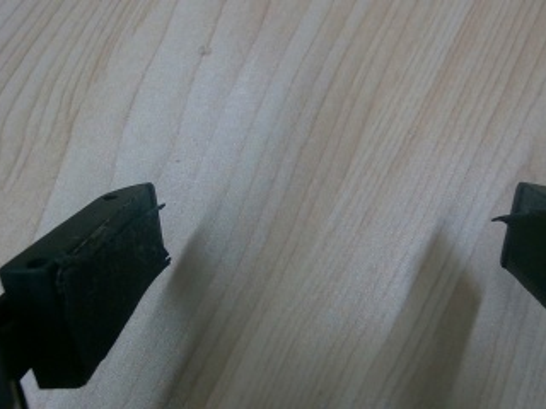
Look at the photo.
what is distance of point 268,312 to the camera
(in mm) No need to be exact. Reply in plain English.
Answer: I'd say 102 mm.
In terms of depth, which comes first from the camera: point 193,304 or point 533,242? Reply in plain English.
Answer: Point 533,242, I think.
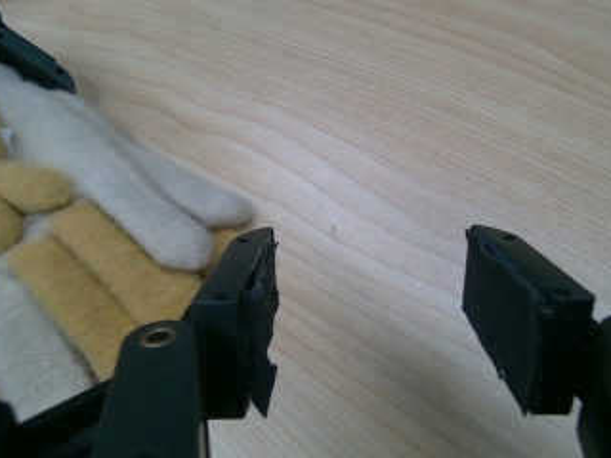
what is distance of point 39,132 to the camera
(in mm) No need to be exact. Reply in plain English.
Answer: I'd say 169 mm.
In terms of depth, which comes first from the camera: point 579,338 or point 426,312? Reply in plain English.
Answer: Point 579,338, I think.
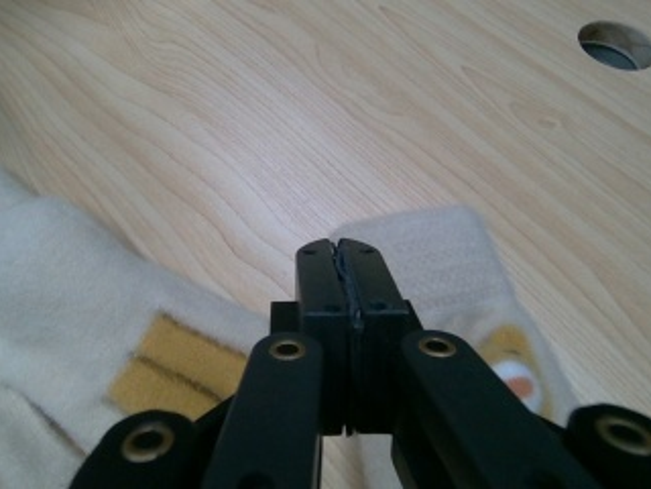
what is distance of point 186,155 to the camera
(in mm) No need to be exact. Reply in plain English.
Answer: I'd say 232 mm.
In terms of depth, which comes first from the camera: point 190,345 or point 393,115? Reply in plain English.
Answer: Point 190,345, I think.
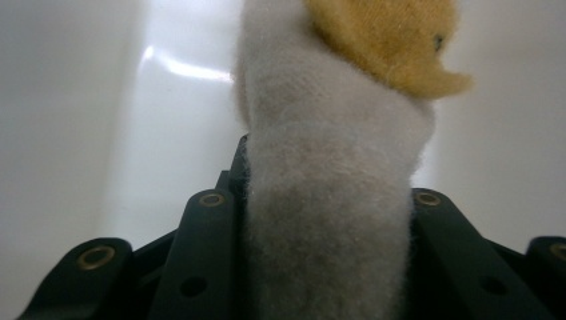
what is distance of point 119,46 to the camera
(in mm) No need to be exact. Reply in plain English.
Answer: I'd say 151 mm.
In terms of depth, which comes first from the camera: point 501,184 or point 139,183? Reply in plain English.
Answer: Point 139,183, I think.
